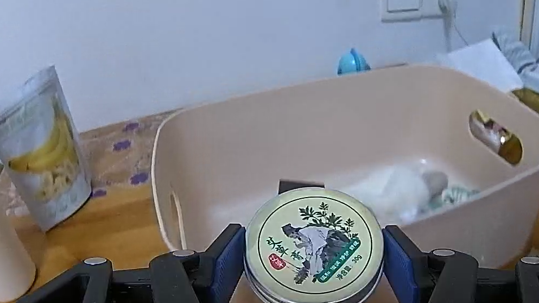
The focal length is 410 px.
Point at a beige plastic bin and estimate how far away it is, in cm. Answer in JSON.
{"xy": [220, 157], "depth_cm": 37.7}
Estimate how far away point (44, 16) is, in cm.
48.2
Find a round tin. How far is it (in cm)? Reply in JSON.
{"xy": [314, 243], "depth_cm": 13.5}
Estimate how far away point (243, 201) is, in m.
0.40
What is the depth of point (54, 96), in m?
0.40
